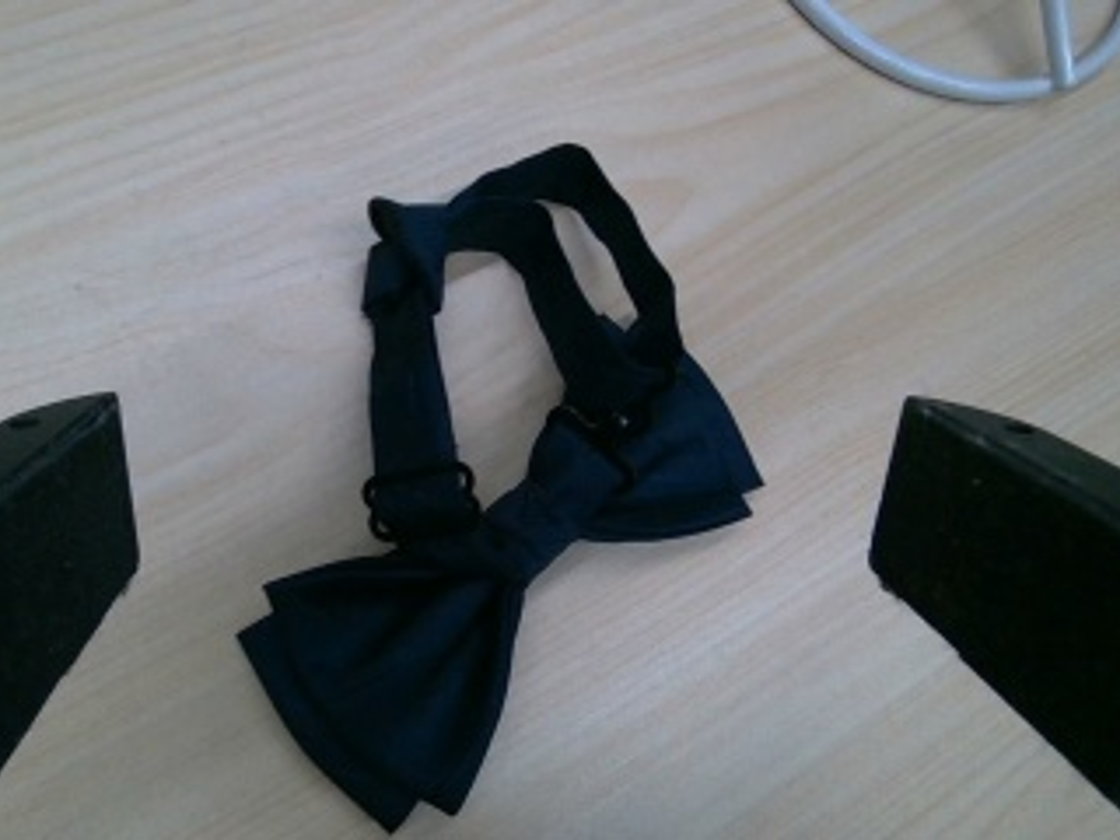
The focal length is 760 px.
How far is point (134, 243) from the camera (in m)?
0.169
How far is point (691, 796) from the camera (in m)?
0.163
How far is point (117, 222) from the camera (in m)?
0.169
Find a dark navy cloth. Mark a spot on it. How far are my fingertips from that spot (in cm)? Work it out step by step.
Where the fingertips would meet: pixel (519, 434), depth ≈ 11.2 cm
Dark navy cloth: pixel (383, 642), depth ≈ 15.6 cm
Ahead = object depth − fingertip depth = 15.6 − 11.2 = 4.4 cm
Right of the fingertips ≈ -2.4 cm
Down from the fingertips ≈ 4.3 cm
Distance = √(ahead² + right² + down²) = √(4.4² + (-2.4)² + 4.3²) = 6.6 cm
